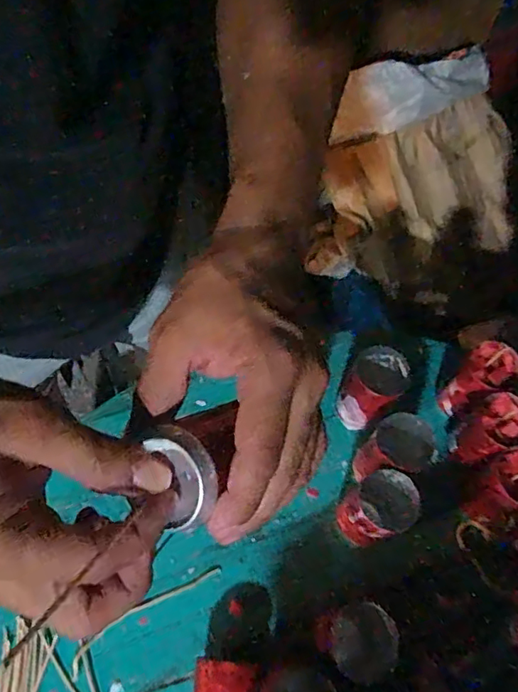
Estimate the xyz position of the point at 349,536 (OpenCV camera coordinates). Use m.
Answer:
(0.086, 0.181, 0.508)

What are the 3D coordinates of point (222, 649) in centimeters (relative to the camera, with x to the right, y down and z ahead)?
(-3.3, 26.9, 46.6)

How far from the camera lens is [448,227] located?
112.6 centimetres

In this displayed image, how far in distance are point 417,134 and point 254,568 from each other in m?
0.91

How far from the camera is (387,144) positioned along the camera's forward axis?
107.0 cm

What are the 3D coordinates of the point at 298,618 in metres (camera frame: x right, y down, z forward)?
(0.036, 0.249, 0.485)

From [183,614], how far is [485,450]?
0.33 metres

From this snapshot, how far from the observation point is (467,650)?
47.5cm

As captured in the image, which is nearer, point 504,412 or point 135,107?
point 135,107

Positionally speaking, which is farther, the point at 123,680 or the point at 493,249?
the point at 493,249

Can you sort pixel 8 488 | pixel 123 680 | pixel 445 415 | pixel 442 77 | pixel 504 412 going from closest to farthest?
pixel 8 488, pixel 123 680, pixel 504 412, pixel 445 415, pixel 442 77

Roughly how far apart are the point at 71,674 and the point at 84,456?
0.34 m

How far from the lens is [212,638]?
0.47m

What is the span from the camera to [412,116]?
1032 mm

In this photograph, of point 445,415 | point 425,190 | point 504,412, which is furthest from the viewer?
point 425,190

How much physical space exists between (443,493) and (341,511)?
0.12 metres

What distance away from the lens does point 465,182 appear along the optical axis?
1.12 meters

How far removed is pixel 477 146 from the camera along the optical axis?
1.12 m

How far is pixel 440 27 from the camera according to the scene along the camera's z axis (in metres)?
1.03

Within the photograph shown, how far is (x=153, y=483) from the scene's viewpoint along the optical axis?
9.48 inches

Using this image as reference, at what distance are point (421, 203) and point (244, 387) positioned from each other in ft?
3.19

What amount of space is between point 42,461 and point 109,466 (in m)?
0.03

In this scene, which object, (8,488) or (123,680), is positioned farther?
(123,680)
